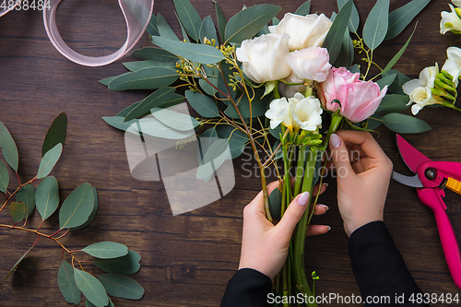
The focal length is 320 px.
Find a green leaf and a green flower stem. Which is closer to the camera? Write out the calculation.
Green leaf: at (190, 51), depth ≈ 38.8 cm
Green flower stem: at (302, 231), depth ≈ 43.7 cm
Depths: 38.8 < 43.7
Closer: green leaf
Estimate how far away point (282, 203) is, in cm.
42.6
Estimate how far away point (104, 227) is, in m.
0.499
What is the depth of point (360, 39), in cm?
46.9
